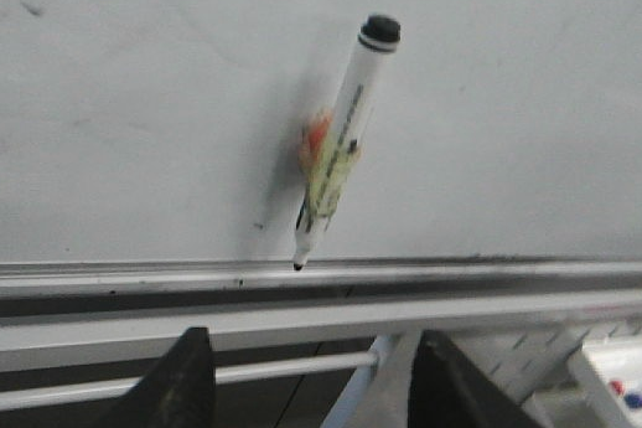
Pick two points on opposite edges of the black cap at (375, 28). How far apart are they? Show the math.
Actual size: about 1.4 cm
Endpoints: (362, 28), (399, 28)
Apparent size = 399 - 362 = 37 px
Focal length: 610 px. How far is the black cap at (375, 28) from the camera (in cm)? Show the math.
Depth = focal length * actual size / apparent size = 610 * 1.4 / 37 = 23.1 cm
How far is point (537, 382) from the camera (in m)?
0.60
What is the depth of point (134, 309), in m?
0.34
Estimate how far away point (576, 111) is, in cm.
32.6
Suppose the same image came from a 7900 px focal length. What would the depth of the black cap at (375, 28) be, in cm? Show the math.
Depth = focal length * actual size / apparent size = 7900 * 1.4 / 37 = 298.9 cm
